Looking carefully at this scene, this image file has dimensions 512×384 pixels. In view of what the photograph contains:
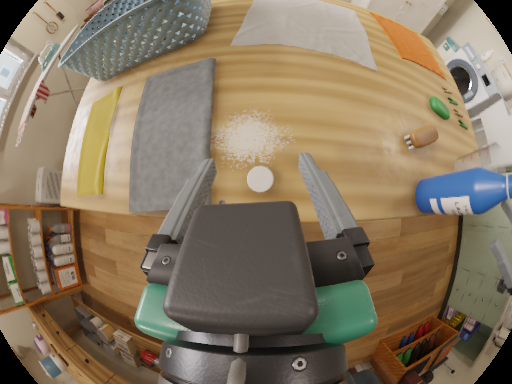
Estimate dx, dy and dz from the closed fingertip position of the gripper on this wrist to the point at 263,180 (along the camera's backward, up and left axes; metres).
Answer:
(-0.081, -0.012, -0.010)

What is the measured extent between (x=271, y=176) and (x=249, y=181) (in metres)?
0.032

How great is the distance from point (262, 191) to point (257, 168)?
3.4cm

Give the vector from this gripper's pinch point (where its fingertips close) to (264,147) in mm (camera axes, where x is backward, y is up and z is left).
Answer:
(-101, 41, -13)

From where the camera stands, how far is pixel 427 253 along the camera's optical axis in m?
0.937

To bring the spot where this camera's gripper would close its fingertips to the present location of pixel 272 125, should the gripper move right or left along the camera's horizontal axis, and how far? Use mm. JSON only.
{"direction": "right", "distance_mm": 26}

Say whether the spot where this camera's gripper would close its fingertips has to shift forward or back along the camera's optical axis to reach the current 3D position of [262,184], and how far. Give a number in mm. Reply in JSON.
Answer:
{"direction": "forward", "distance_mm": 81}

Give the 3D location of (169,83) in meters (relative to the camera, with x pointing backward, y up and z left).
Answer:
(-0.282, 0.224, 0.178)

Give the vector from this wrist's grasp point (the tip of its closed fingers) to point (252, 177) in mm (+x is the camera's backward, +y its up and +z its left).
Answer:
(-83, -8, 6)

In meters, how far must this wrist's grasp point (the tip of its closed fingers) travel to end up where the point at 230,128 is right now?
0.139

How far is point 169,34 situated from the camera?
0.794 feet

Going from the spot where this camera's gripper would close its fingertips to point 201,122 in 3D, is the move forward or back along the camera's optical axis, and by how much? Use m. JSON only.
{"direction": "forward", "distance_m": 0.101}

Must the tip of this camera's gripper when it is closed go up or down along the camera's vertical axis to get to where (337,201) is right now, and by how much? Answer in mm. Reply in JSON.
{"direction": "down", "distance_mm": 34}

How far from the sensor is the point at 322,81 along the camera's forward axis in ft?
0.893

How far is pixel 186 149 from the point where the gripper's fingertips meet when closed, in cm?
15.8

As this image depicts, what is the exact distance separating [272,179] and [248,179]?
0.034 metres

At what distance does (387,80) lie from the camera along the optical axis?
26.6cm

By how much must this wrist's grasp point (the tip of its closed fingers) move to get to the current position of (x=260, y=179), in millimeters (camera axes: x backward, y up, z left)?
(-82, -11, -6)

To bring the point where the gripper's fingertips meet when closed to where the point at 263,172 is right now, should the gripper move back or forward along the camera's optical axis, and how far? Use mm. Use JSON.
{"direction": "forward", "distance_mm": 82}

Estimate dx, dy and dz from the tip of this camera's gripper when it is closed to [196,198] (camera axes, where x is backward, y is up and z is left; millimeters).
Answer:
(50, -33, 42)
